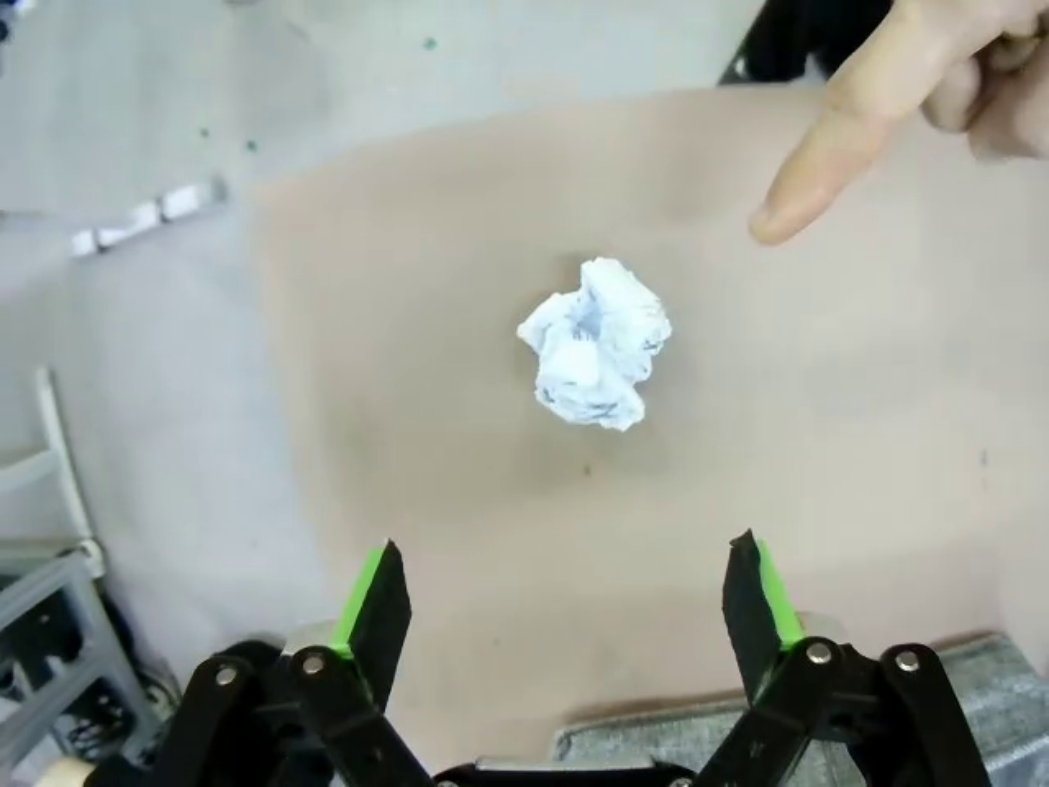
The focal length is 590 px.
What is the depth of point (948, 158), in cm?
19.1
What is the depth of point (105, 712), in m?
1.20
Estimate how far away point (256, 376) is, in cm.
116.3
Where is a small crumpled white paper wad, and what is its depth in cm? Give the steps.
Position in the image: (595, 341)
Opposite edges: (544, 407), (656, 296)
Apparent span = √((656 - 544)² + (407 - 296)²) = 158 px
Actual span ≈ 5.4 cm
Distance = focal length · actual span / apparent span = 590 · 5.4 / 158 = 20.2 cm
